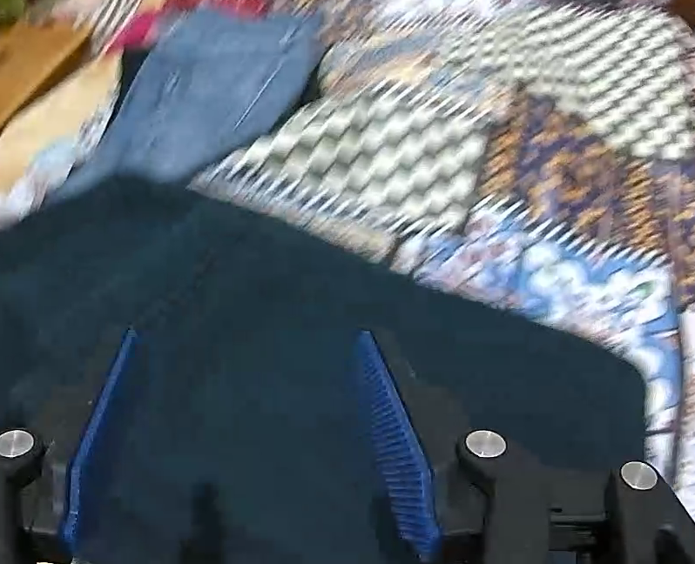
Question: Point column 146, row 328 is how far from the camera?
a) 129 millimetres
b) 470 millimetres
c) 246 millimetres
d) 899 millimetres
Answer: c) 246 millimetres

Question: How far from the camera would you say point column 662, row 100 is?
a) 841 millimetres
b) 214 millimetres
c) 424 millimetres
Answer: c) 424 millimetres

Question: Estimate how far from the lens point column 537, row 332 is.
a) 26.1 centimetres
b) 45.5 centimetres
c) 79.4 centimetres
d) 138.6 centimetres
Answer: a) 26.1 centimetres

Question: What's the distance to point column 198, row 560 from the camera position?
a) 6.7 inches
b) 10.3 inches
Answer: a) 6.7 inches

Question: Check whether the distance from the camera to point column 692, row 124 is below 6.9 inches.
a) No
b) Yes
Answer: a) No

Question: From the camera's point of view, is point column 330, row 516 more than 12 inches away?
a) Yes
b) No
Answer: b) No

